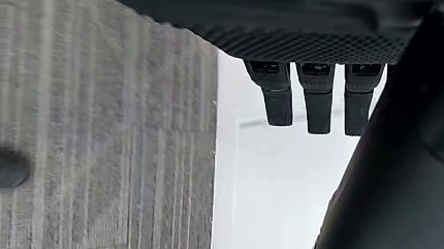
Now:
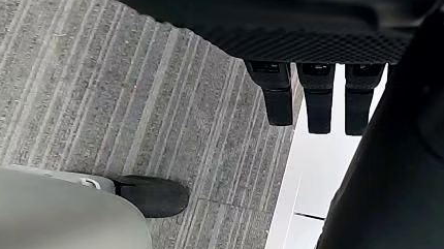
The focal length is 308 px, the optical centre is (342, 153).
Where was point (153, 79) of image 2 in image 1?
out of view
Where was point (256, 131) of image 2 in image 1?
[179, 50]
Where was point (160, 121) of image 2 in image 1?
[65, 44]
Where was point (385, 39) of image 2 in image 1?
on the gripper
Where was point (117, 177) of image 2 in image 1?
hidden
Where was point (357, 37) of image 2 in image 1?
on the gripper
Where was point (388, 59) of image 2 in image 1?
on the gripper
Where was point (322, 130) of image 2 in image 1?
on the gripper
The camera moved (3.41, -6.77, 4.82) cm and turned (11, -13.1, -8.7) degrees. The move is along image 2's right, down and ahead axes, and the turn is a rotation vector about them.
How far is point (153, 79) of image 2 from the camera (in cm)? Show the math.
In image 1: out of view, so can't triangulate
Depth ~ 56.1 cm
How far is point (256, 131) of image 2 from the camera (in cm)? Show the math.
In image 1: (179, 50)
Lens distortion: small
Corrected for the turn = (179, 50) rotated by (-11, 13.1, 8.7) degrees = (276, 103)
Shift in y = 103 - 131 = -28 px
Pixels from centre = 103 - 153 = -50 px
Depth = (focal length * move down - pixels from centre * move ahead) / shift = (308 * (-6.77) - (-50) * 4.82) / (-28) = (-2085.16 - (-241)) / (-28) = -1844.16 / (-28) = 65.9 cm
